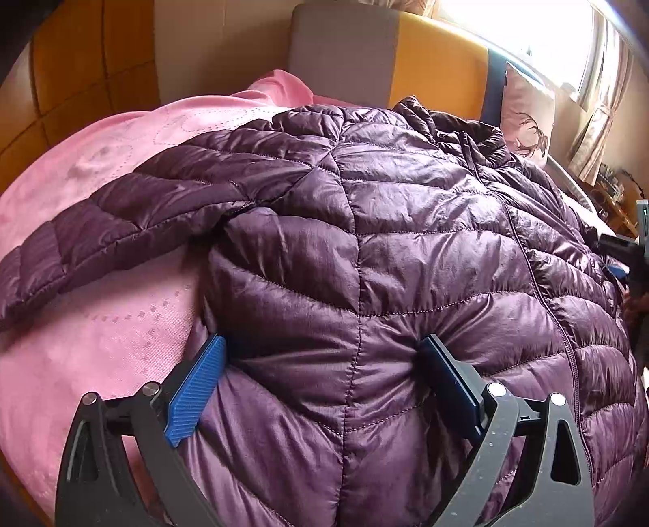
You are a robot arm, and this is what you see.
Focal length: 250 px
**depth of pixel (x=244, y=99)**
approximately 0.369 m

**depth of pixel (x=239, y=388)**
approximately 0.099 m

**depth of pixel (x=491, y=390)**
approximately 0.066 m

**depth of pixel (x=523, y=286)**
approximately 0.134 m

**depth of pixel (x=381, y=93)**
approximately 0.740 m

**depth of pixel (x=321, y=171)**
approximately 0.165 m

**Give me the depth of pixel (x=479, y=304).**
approximately 0.122 m

